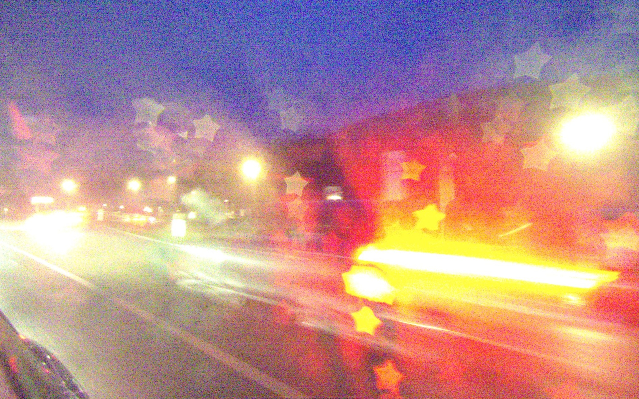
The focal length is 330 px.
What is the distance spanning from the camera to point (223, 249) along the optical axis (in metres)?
10.6

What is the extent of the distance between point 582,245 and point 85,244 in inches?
626

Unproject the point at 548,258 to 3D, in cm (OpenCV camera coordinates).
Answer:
(162, 40, 230)

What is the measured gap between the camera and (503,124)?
70.4 metres

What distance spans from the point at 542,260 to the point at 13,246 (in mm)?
17855

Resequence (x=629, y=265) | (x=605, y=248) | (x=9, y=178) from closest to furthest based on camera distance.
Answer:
1. (x=629, y=265)
2. (x=605, y=248)
3. (x=9, y=178)

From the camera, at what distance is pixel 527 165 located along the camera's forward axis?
241 feet

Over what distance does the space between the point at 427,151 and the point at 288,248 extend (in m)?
66.1

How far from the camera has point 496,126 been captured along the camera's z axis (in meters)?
75.1

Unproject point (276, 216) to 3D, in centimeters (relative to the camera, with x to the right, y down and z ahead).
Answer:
(-610, 287, 5379)

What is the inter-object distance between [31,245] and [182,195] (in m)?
59.2

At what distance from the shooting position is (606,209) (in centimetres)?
4693

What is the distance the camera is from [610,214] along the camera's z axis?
46308 mm

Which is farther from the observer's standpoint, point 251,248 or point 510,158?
point 510,158

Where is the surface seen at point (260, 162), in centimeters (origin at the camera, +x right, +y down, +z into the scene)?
(-855, -549, 5256)

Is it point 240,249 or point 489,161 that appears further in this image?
point 489,161

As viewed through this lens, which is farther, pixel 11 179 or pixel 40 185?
pixel 11 179

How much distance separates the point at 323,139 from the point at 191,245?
50193 millimetres

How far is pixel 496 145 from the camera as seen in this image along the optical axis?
69.9 meters

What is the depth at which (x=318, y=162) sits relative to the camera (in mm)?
46913

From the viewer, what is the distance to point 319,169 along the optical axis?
49.7 m

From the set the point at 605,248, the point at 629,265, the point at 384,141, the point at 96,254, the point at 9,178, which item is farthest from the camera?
the point at 9,178

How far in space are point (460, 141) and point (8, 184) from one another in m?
96.0
